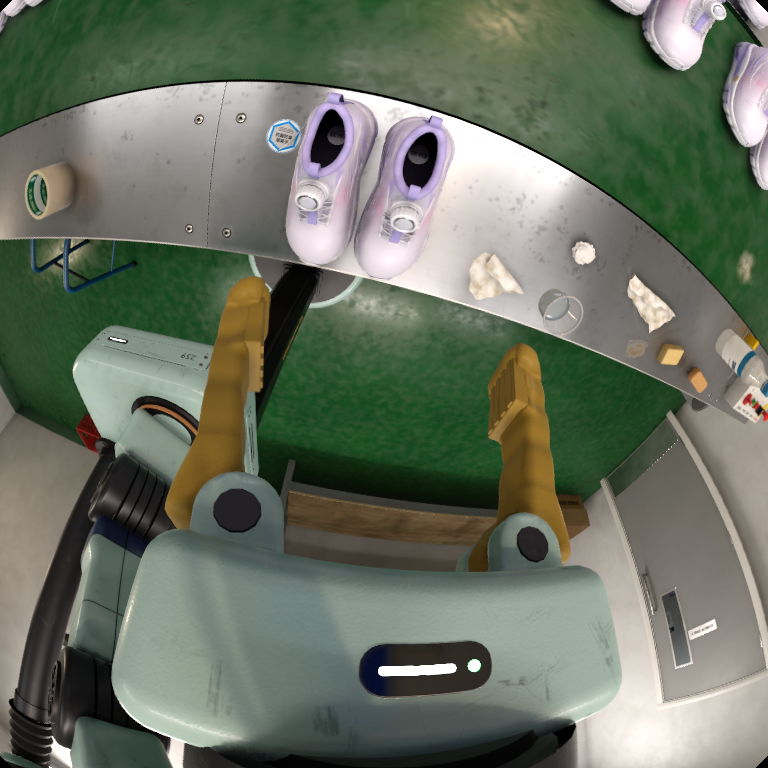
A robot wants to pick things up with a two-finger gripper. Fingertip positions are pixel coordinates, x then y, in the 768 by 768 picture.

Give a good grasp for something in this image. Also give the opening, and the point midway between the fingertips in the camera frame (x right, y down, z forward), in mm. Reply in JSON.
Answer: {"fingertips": [[666, 367], [670, 335]], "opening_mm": 89, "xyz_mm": [598, -67, 489]}

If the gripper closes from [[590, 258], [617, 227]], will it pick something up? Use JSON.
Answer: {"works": false, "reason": "finger_hits_object"}

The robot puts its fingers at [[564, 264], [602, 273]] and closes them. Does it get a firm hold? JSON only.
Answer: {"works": false, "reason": "misses"}

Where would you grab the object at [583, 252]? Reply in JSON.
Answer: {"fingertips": [[572, 266], [590, 235]]}

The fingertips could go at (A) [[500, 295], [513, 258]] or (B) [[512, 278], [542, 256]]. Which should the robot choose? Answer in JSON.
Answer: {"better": "A", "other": "finger_hits_object"}

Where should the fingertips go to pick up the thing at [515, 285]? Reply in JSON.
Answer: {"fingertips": [[492, 285], [515, 267]]}

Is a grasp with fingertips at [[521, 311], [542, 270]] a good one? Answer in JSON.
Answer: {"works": false, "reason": "misses"}

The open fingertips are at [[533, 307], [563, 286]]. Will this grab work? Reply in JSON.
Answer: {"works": true}

